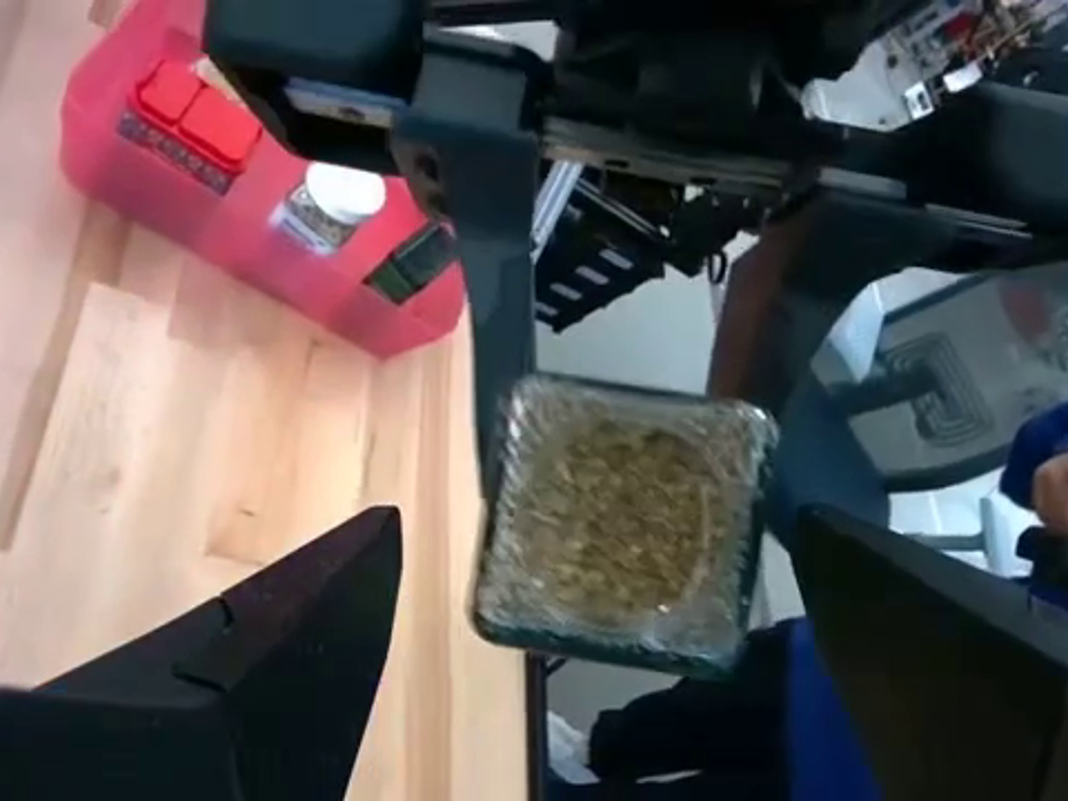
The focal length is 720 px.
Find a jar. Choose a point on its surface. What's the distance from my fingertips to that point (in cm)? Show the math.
Where the fingertips would meet: at (602, 533), depth ≈ 11.0 cm
Jar: at (339, 199), depth ≈ 40.6 cm
Forward = object depth − fingertip depth = 40.6 − 11.0 = 29.6 cm
Right of the fingertips ≈ -12.1 cm
Down from the fingertips ≈ -13.6 cm
Total distance = √(forward² + right² + down²) = √(29.6² + (-12.1)² + (-13.6)²) = 34.7 cm
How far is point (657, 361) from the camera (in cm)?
236.1
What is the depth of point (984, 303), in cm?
152.5
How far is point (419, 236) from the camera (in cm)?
46.8
